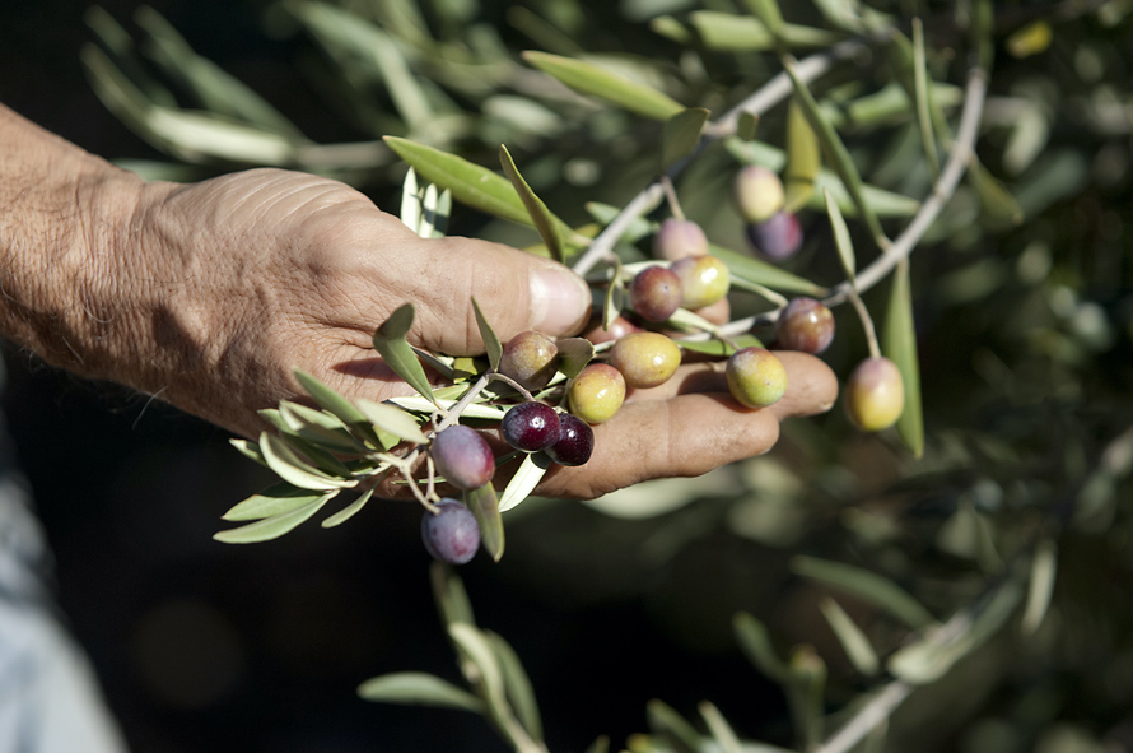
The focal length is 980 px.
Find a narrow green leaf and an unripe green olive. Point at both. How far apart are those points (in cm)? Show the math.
Narrow green leaf: at (905, 356), depth ≈ 24.4 cm
Unripe green olive: at (875, 394), depth ≈ 23.1 cm
Difference across the image ≈ 1.5 cm
Depth difference = 24.4 − 23.1 = 1.3 cm
Total distance = √(difference across the image² + depth difference²) = √(1.5² + 1.3²) = 2.0 cm
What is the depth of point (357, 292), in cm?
20.5
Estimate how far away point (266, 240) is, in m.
0.213
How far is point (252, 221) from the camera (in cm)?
21.7
